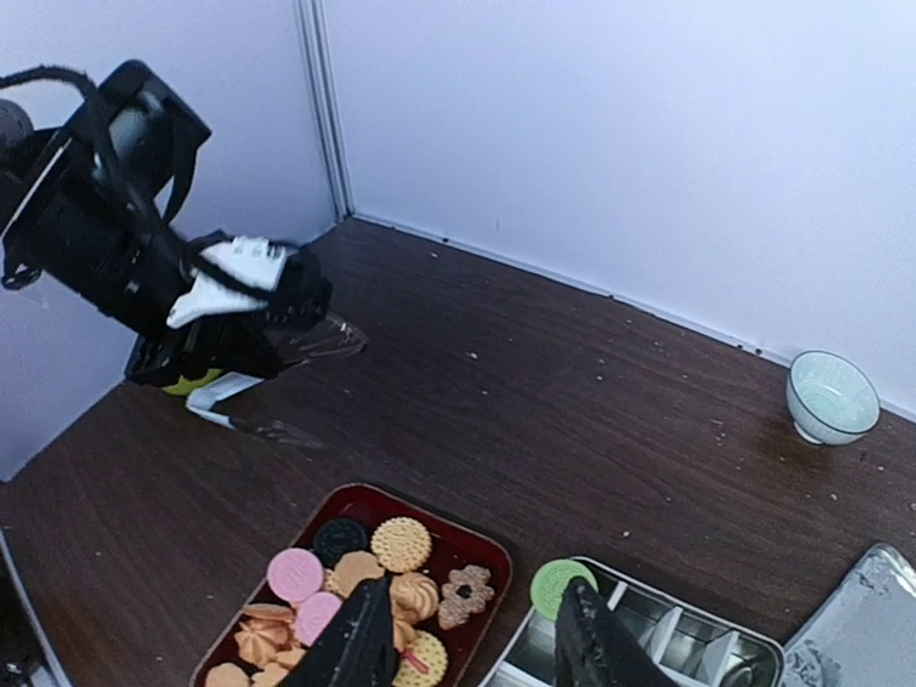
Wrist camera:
[request] Gripper needs to line up with the tan cookie near <402, 543>. Right or left?
[reply] left
[request] Would advancing the gripper 20 inches along its pointing direction carry the fingertips beyond the point level with the tan cookie near <402, 543>?
[reply] yes
